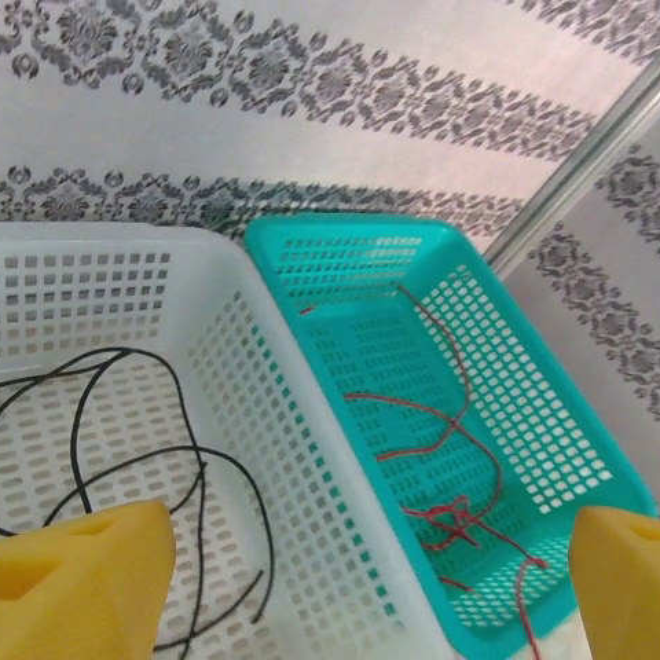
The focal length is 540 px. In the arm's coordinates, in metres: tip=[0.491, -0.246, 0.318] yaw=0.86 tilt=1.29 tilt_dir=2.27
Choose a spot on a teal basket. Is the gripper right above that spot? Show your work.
Teal basket: pixel (332, 268)
Where the gripper would land: below the picture
Error right in the picture ≈ 0.076 m
Error up in the picture ≈ 0.367 m
Picture right, in the arm's axes = (cos(yaw), sin(yaw)) = (cos(0.86), sin(0.86)) = (0.652, 0.758)
Picture up, in the arm's axes = (-sin(yaw), cos(yaw)) = (-0.758, 0.652)
Move = error right * picture right + error up * picture up = 0.076 * (0.652, 0.758) + 0.367 * (-0.758, 0.652) = (-0.229, 0.297) m
Target = tip + move = (0.491, -0.246) + (-0.229, 0.297) = (0.262, 0.051) m
Length of the move = sqrt((-0.229)^2 + 0.297^2) = 0.375 m
Lined up (within 0.02 m)? 0.375 >= 0.02, so no
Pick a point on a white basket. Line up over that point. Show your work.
White basket: pixel (33, 296)
Where the gripper would land: below the picture
Error right in the picture ≈ -0.126 m
Error up in the picture ≈ 0.218 m
Picture right, in the arm's axes = (cos(yaw), sin(yaw)) = (cos(0.86), sin(0.86)) = (0.652, 0.758)
Picture up, in the arm's axes = (-sin(yaw), cos(yaw)) = (-0.758, 0.652)
Move = error right * picture right + error up * picture up = -0.126 * (0.652, 0.758) + 0.218 * (-0.758, 0.652) = (-0.247, 0.047) m
Target = tip + move = (0.491, -0.246) + (-0.247, 0.047) = (0.244, -0.199) m
Length of the move = sqrt((-0.247)^2 + 0.047^2) = 0.251 m
Lined up before moving (within 0.02 m)? 0.251 >= 0.02, so no
